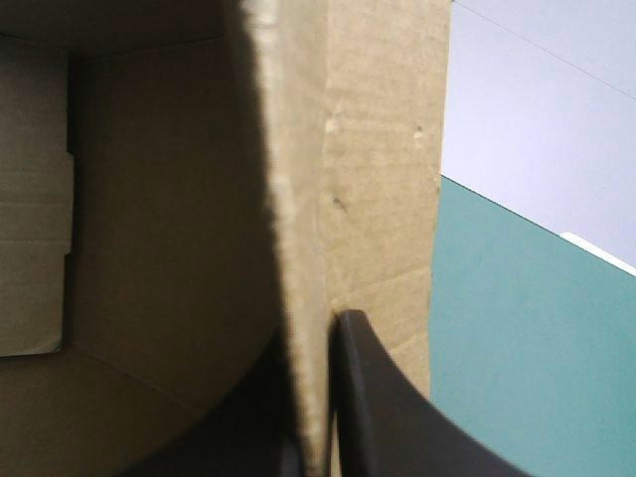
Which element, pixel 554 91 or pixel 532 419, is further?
pixel 554 91

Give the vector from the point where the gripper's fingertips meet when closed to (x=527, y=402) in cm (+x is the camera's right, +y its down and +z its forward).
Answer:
(21.4, 16.0, 38.5)

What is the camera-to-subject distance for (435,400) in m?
0.483

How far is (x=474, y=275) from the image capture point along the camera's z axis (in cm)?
56.0

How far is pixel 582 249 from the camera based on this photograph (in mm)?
618

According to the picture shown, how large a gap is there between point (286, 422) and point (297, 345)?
0.039 feet

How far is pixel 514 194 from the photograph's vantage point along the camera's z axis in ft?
2.057

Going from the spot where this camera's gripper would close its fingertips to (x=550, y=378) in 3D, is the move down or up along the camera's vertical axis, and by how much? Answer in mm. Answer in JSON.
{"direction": "down", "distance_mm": 141}

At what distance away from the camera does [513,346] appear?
53.2 centimetres

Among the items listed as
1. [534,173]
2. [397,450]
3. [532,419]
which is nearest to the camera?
[397,450]

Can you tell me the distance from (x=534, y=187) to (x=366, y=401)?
62.8 centimetres

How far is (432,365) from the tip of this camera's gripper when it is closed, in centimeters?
41.2

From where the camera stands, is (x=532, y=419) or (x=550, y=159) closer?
(x=532, y=419)

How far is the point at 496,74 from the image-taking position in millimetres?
717

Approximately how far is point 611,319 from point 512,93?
1.079ft

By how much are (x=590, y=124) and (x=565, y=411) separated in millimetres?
420

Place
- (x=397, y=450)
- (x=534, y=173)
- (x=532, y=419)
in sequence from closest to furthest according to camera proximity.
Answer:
(x=397, y=450), (x=532, y=419), (x=534, y=173)

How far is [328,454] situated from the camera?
3.31 inches

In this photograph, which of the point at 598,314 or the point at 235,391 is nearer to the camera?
the point at 235,391

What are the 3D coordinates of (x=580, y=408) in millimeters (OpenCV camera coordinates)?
(277, 203, 520)

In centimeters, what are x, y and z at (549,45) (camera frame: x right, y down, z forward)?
(36.5, -26.8, 77.9)

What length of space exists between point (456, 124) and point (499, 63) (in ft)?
0.503

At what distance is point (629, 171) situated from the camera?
70.2 centimetres

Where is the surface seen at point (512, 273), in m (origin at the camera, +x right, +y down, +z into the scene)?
(0.227, 0.068, 0.575)

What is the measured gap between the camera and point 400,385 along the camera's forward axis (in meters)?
0.085

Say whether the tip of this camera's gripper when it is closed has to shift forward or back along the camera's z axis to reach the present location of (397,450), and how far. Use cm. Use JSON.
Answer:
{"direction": "back", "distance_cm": 5.7}

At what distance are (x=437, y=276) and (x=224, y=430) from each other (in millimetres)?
501
